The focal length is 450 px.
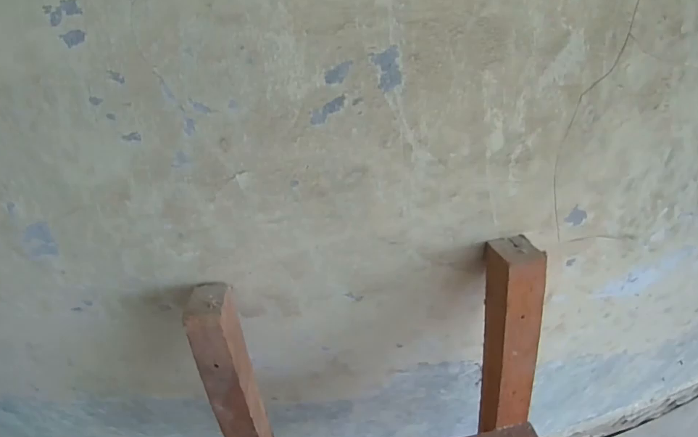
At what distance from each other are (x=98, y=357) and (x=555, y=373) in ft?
2.524

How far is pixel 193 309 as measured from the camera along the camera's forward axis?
0.377m

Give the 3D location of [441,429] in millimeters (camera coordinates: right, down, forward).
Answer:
(196, 457, 870)

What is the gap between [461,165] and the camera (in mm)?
354

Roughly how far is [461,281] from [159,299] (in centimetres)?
32.2

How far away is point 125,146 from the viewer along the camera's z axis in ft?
1.010

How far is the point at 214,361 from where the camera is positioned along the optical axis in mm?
376

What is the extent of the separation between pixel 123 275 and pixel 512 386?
1.351 ft

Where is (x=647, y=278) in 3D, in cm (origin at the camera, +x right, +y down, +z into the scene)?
(42.6, 9.1, 53.3)

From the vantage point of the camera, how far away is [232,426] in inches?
15.90

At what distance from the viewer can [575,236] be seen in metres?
0.430

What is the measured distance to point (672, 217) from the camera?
1.434 feet

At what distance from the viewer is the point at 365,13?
0.263m

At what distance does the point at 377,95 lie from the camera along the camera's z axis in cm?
30.4

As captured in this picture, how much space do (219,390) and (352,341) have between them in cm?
19.0

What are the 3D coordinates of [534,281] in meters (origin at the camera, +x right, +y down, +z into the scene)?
(0.167, 0.058, 0.377)

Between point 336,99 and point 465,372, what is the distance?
0.509m

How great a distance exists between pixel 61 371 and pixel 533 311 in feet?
2.180
